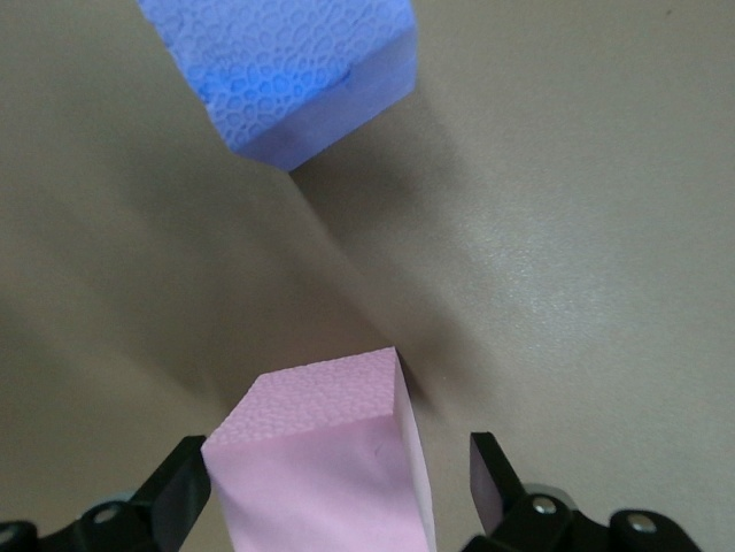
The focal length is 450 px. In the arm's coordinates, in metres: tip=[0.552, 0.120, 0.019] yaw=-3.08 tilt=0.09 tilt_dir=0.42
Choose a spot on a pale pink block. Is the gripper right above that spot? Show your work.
Pale pink block: at (315, 460)
Where the gripper would land: (341, 439)
Gap right in the image ~ -0.002 m
Gap up in the image ~ 0.014 m (as if seen from straight overhead; perspective puts the point's pixel below the landing spot)
Image right, in the arm's axes = (cos(yaw), sin(yaw)) = (cos(-3.08), sin(-3.08)) = (-0.998, -0.062)
Image up, in the arm's axes = (-sin(yaw), cos(yaw)) = (0.062, -0.998)
Move = gap right * image right + gap up * image up = -0.002 * (-0.998, -0.062) + 0.014 * (0.062, -0.998) = (0.003, -0.014) m
New position = tip + move = (0.552, 0.120) + (0.003, -0.014) = (0.555, 0.106) m
Length of the move = sqrt(0.003**2 + (-0.014)**2) = 0.014 m
Lined up (within 0.02 m)? 0.014 < 0.02, so yes
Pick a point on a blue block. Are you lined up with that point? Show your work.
Blue block: at (287, 75)
Where the gripper would land: (341, 439)
Gap right in the image ~ -0.006 m
Gap up in the image ~ 0.118 m
Image right, in the arm's axes = (cos(yaw), sin(yaw)) = (cos(-3.08), sin(-3.08)) = (-0.998, -0.062)
Image up, in the arm's axes = (-sin(yaw), cos(yaw)) = (0.062, -0.998)
Move = gap right * image right + gap up * image up = -0.006 * (-0.998, -0.062) + 0.118 * (0.062, -0.998) = (0.013, -0.117) m
New position = tip + move = (0.552, 0.120) + (0.013, -0.117) = (0.565, 0.003) m
Length of the move = sqrt(0.013**2 + (-0.117)**2) = 0.118 m
Lined up (within 0.02 m)? 0.118 >= 0.02, so no
